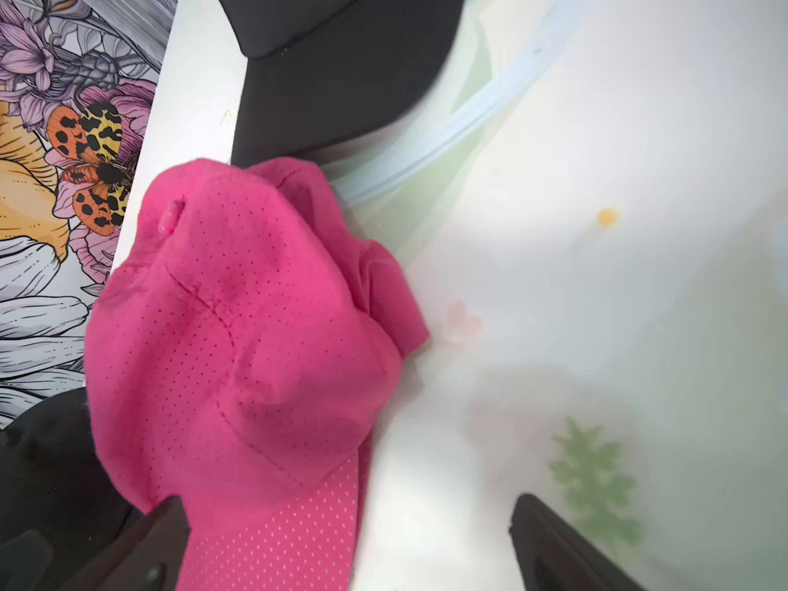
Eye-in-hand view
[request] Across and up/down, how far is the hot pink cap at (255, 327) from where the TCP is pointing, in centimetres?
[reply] Left 3.5 cm, up 2.8 cm
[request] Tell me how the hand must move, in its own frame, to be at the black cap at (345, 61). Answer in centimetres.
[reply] Left 0.4 cm, up 12.2 cm, forward 16.3 cm
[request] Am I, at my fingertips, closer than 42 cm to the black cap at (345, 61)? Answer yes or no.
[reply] Yes
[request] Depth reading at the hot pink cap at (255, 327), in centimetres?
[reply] About 12.4 cm
